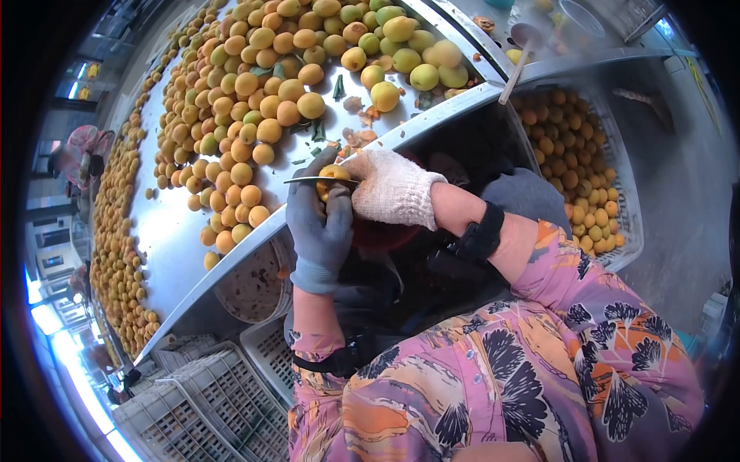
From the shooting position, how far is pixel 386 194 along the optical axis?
0.694 ft

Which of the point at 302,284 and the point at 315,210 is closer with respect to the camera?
the point at 315,210

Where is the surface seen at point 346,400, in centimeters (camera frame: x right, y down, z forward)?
(-4.3, 17.4, 20.9)

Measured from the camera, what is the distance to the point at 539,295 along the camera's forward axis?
21.1cm

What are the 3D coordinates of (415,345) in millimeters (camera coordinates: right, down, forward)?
(34, 127, 260)

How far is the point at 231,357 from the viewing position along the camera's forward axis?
55.3cm

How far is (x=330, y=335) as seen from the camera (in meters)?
0.266

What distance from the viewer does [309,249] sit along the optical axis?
0.762ft

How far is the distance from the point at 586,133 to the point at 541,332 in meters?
0.582

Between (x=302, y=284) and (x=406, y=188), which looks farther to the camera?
(x=302, y=284)

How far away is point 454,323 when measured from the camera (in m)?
0.269

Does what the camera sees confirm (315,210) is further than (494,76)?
No

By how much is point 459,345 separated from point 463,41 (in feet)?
1.340

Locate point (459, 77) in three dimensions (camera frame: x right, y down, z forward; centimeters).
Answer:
(10.6, -23.6, 27.7)

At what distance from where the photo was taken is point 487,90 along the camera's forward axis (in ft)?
0.832

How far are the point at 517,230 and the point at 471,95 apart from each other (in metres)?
0.190

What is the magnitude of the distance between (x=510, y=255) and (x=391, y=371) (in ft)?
0.574

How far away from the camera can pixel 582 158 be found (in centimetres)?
44.2

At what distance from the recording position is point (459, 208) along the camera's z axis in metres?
0.207

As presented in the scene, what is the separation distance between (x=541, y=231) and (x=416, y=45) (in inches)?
12.66

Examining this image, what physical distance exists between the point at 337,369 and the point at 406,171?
249 millimetres
